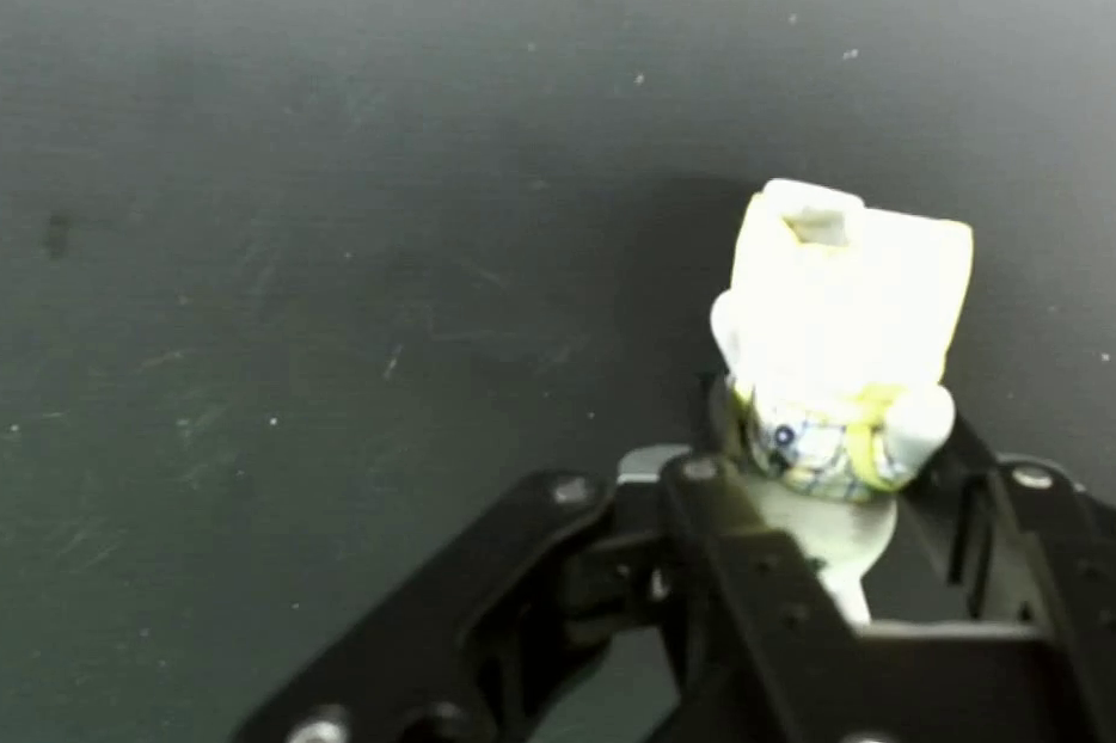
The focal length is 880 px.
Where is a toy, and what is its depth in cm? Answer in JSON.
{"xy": [850, 311], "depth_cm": 14.7}
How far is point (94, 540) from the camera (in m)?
0.20
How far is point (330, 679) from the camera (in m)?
0.09
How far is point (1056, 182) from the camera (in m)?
0.17
